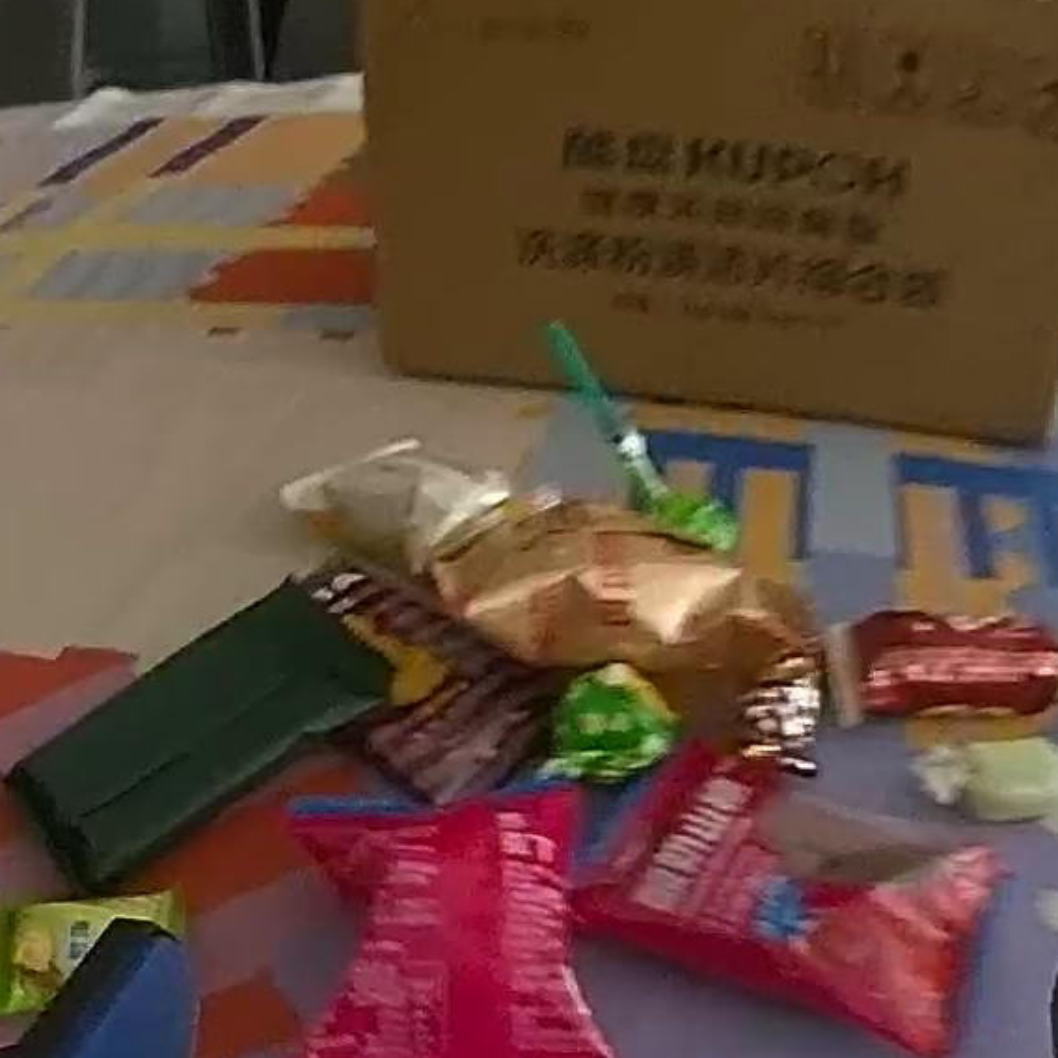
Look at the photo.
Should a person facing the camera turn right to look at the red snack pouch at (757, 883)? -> No
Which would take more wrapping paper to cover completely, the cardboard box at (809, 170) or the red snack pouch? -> The cardboard box
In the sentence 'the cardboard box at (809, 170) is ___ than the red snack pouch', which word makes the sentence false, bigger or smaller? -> Smaller
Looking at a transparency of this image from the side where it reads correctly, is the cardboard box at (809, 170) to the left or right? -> Right
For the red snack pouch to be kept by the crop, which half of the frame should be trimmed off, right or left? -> Left
